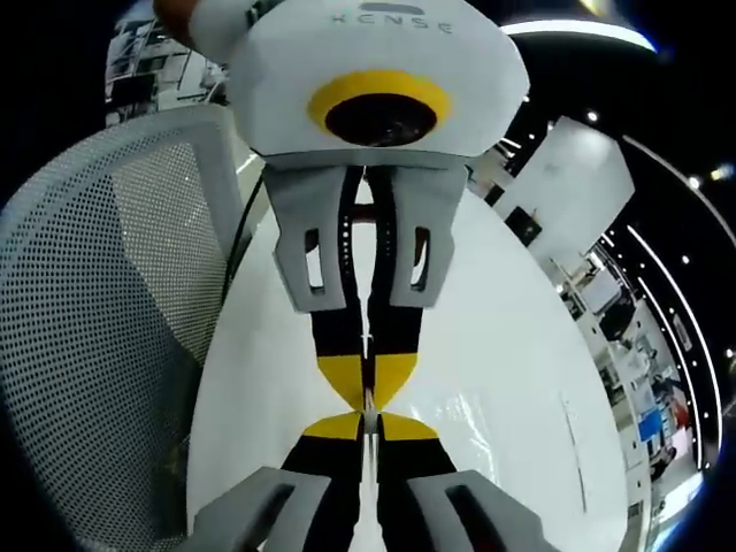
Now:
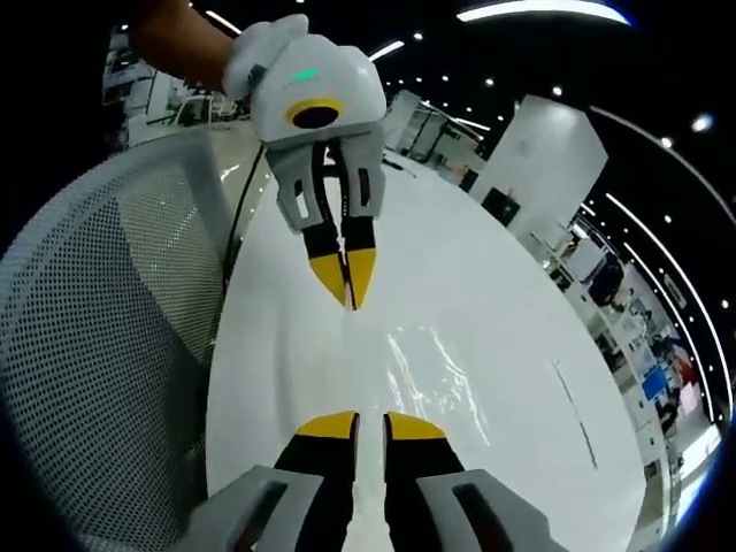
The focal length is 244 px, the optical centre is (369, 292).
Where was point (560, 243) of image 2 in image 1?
[578, 271]
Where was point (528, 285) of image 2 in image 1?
[544, 315]
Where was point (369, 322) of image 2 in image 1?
hidden
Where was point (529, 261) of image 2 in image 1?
[548, 289]
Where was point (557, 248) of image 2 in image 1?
[574, 276]
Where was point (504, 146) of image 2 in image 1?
[533, 165]
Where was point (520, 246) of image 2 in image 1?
[540, 271]
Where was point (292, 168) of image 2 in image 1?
moved
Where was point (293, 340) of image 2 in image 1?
[295, 365]
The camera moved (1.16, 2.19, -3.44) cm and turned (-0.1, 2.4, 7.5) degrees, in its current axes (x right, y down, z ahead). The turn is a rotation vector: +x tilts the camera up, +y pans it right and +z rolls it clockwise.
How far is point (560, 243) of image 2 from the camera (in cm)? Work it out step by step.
In image 1: (578, 271)
Lens distortion: too large to triangulate
Estimated depth ≈ 175.6 cm
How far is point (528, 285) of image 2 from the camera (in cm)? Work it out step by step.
In image 1: (544, 315)
Lens distortion: too large to triangulate
Estimated depth ≈ 66.8 cm
